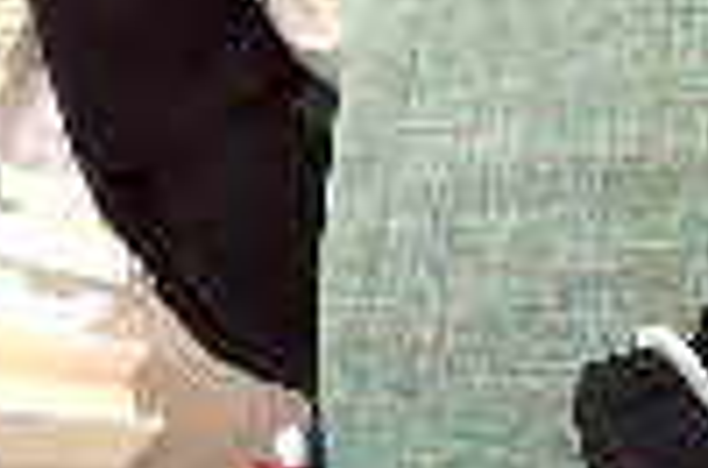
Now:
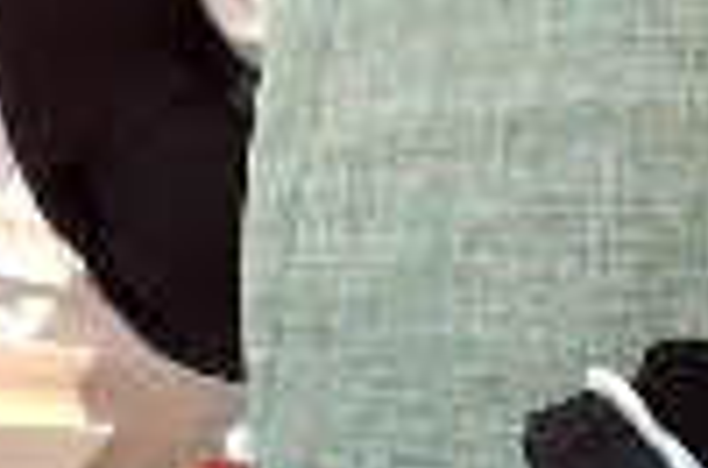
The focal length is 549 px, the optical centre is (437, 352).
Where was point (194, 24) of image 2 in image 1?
[257, 32]
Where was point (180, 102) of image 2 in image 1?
[242, 110]
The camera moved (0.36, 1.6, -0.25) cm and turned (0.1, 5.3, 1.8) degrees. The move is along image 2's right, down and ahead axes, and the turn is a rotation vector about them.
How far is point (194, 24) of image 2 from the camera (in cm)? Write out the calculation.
Same point in image 1: (257, 32)
Lens distortion: too large to triangulate
Depth ≈ 40.3 cm
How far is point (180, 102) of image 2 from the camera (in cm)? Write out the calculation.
Same point in image 1: (242, 110)
Lens distortion: too large to triangulate
Depth ≈ 40.0 cm
